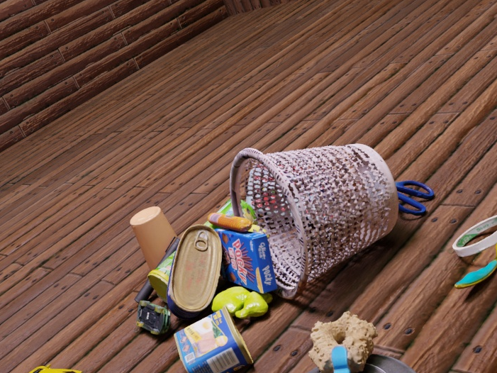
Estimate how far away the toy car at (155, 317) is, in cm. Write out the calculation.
Opposite edges: (153, 303), (153, 334)
True span across the line of sight ≈ 5.0 cm
Span in pixels = 334 − 303 = 31 px
Focal length ≈ 650 px
Distance = focal length × true span / span in pixels = 650 × 5.0 / 31 = 104.8 cm
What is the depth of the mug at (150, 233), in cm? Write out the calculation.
Opposite edges: (140, 210), (161, 260)
True span across the line of sight ≈ 9.5 cm
Span in pixels = √((161 − 140)² + (260 − 210)²) = 54 px
Distance = focal length × true span / span in pixels = 650 × 9.5 / 54 = 114.4 cm
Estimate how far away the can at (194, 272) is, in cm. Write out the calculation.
Opposite edges: (206, 226), (184, 319)
True span across the line of sight ≈ 15.1 cm
Span in pixels = √((206 − 184)² + (319 − 226)²) = 96 px
Distance = focal length × true span / span in pixels = 650 × 15.1 / 96 = 102.2 cm
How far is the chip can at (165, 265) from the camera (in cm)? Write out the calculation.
Opposite edges: (152, 288), (244, 201)
True span across the line of sight ≈ 21.6 cm
Span in pixels = √((244 − 152)² + (288 − 201)²) = 127 px
Distance = focal length × true span / span in pixels = 650 × 21.6 / 127 = 110.6 cm
